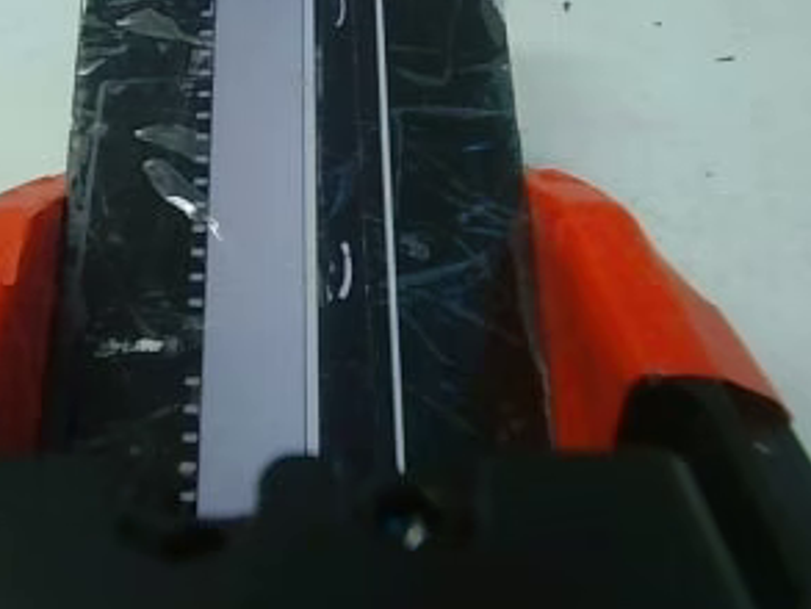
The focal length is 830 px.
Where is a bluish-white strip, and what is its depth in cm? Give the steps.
Location: (256, 211)
Endpoints: (208, 231), (316, 231)
Size in pixels = 316 − 208 = 108 px
Real size ≈ 1.4 cm
Distance from the camera = focal length × real size / size in pixels = 830 × 1.4 / 108 = 10.8 cm
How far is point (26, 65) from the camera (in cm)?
16.3
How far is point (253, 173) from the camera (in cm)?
11.0
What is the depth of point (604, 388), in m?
0.09
